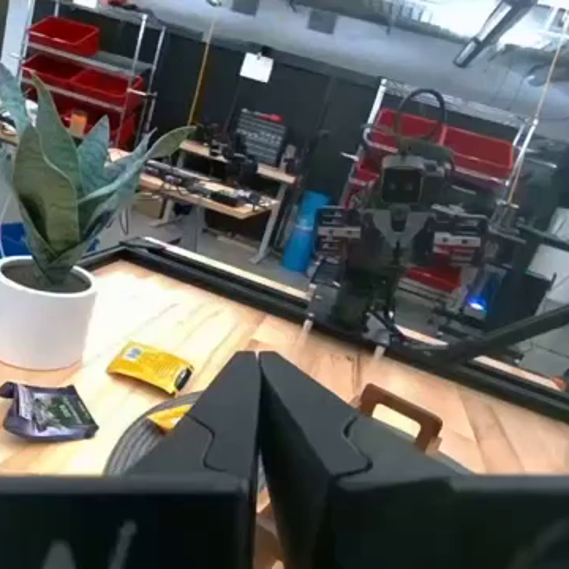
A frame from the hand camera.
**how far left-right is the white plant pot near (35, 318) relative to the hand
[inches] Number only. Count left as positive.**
6

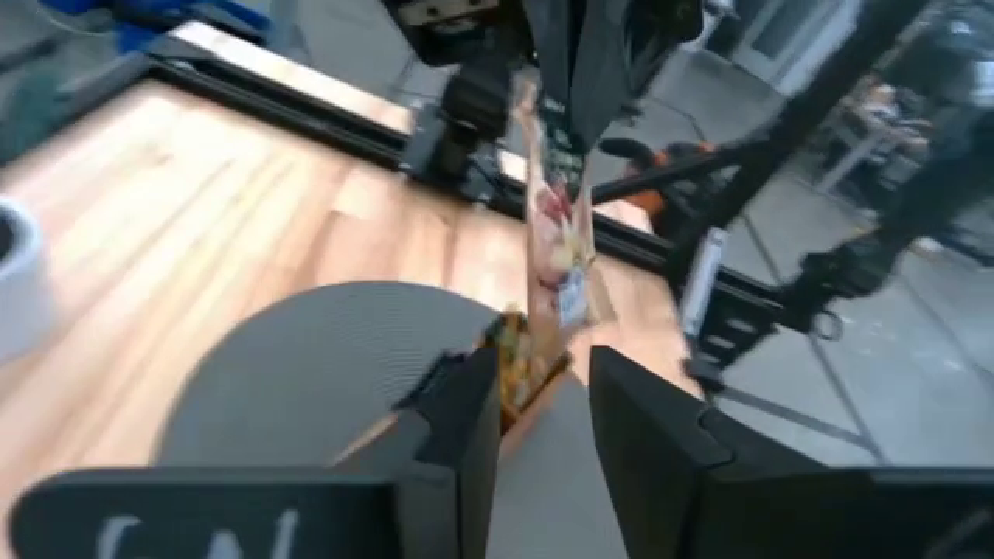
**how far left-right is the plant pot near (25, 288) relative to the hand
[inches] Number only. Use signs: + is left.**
12

